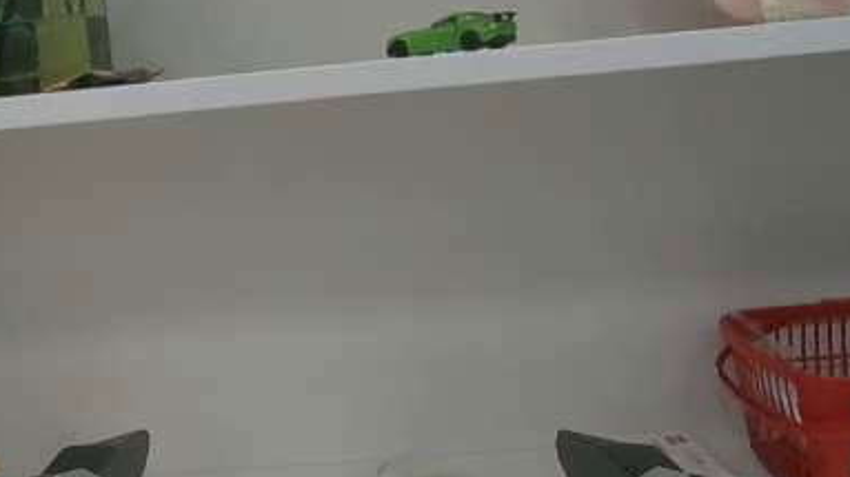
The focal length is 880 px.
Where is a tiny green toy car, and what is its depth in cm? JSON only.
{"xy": [476, 29], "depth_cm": 51.5}
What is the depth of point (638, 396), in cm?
76.3
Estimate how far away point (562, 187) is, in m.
0.731
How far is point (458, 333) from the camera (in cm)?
76.0
